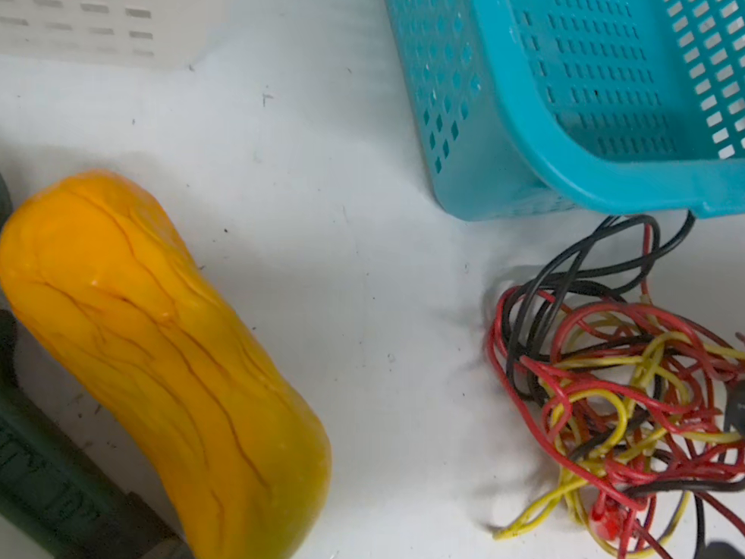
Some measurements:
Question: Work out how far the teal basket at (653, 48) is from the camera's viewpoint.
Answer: approximately 333mm

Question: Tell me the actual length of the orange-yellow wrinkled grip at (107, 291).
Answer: approximately 110mm

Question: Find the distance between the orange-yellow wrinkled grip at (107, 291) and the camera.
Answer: approximately 130mm

